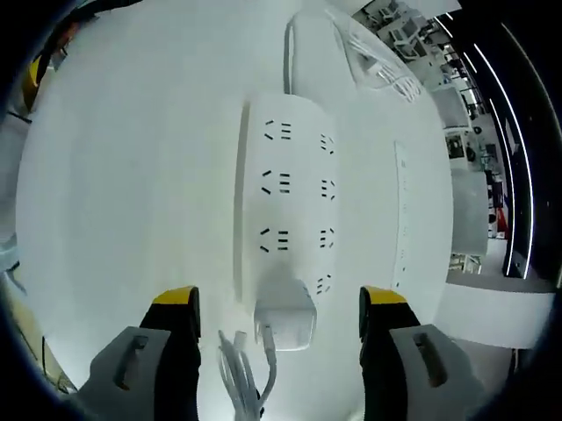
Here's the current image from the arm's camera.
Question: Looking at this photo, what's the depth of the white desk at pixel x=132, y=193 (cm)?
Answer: 11.6 cm

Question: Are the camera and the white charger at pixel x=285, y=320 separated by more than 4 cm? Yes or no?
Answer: Yes

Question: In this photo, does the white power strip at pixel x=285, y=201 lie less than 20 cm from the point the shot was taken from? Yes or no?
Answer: Yes

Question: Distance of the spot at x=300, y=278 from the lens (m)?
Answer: 0.147 m

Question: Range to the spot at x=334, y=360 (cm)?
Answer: 21.4 cm

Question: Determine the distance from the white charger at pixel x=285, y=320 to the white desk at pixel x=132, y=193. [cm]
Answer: 14.6 cm

